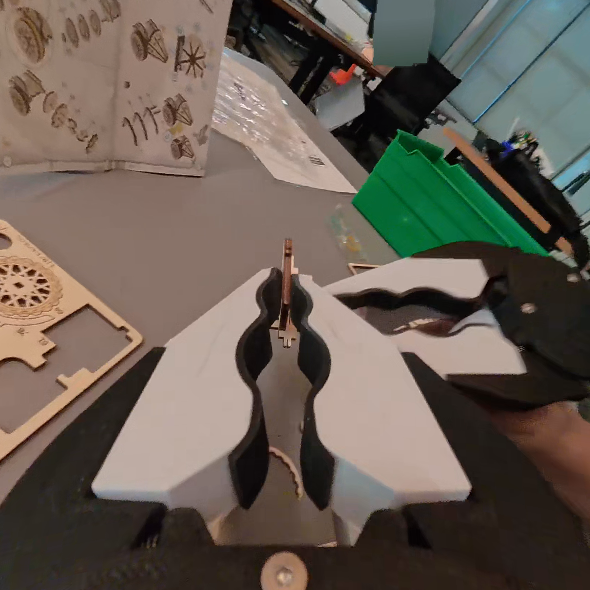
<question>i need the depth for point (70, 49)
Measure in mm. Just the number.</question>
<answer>213</answer>
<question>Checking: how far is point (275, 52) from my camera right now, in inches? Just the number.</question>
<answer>175.3</answer>
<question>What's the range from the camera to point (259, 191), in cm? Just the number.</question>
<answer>38.7</answer>
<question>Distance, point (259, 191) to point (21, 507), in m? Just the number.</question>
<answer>0.353</answer>
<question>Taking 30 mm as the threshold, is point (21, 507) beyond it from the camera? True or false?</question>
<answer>true</answer>
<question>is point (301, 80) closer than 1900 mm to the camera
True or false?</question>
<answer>false</answer>
